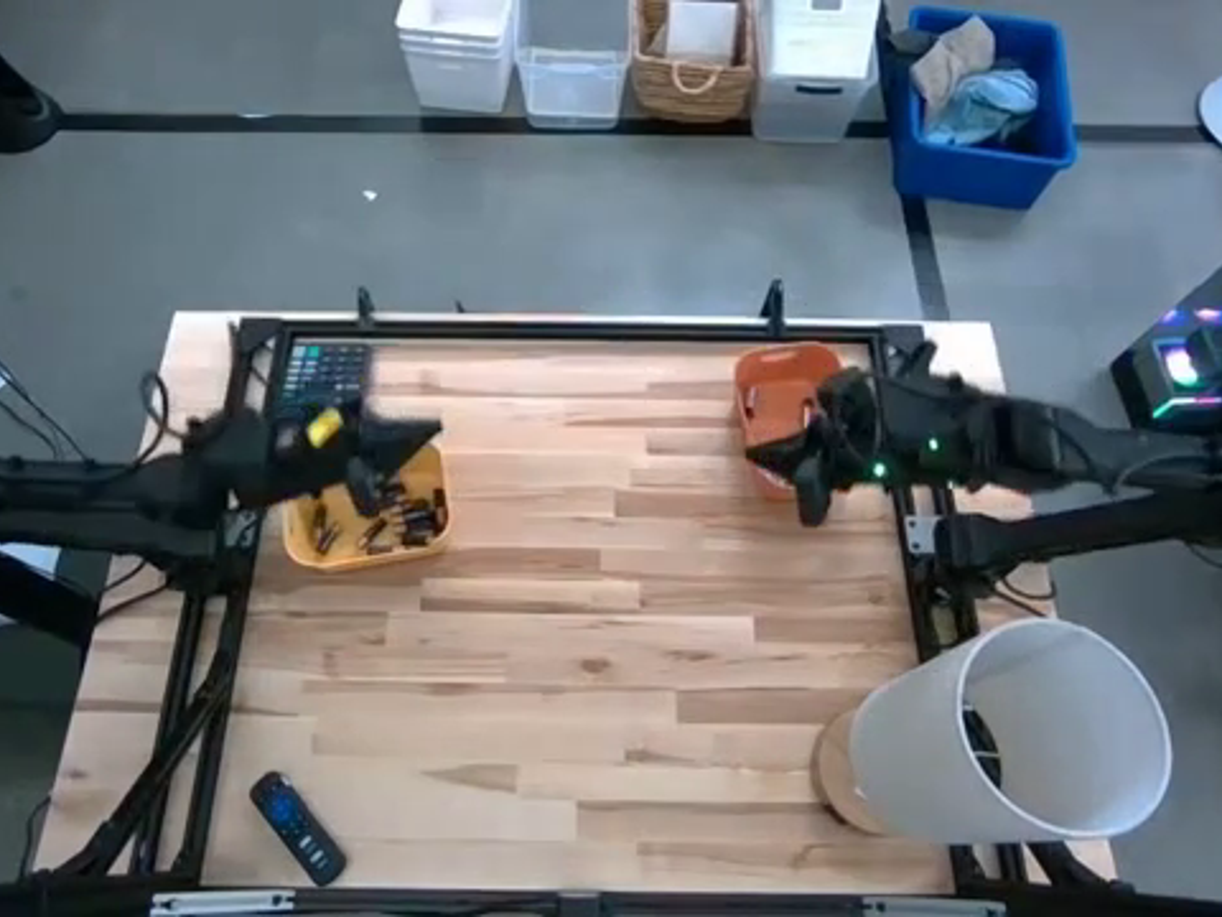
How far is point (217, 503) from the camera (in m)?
0.769
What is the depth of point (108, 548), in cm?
87.0
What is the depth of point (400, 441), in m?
0.819
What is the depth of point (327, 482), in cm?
80.9
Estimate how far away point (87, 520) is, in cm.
84.6
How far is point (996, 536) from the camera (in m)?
0.891
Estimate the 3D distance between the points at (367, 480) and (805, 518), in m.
0.395
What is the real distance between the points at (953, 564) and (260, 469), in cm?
73.8
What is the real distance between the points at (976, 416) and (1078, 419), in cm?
10.9
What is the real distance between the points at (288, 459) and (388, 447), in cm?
9.6
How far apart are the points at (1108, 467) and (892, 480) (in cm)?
16.9
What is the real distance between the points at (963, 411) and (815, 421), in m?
0.172
